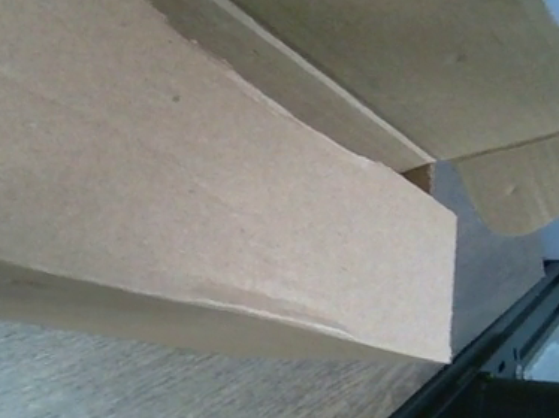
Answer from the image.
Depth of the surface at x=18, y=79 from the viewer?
7.9 centimetres

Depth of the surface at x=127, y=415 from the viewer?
19.8 centimetres

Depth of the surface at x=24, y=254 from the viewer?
7.7 centimetres

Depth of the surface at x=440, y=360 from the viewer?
18.4 centimetres

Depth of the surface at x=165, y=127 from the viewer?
10.1 centimetres

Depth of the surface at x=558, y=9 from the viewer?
65.9 centimetres

